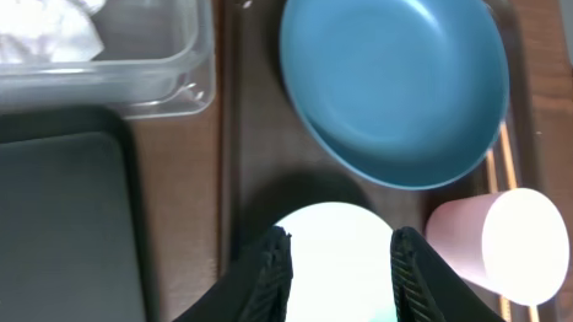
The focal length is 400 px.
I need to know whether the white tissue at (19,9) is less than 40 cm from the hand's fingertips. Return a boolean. True
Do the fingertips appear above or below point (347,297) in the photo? Above
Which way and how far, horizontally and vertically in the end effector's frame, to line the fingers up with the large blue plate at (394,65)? Right: 4.9 cm / down: 5.3 cm
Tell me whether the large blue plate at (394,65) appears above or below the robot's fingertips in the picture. Above
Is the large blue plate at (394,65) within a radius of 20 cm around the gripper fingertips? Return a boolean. False
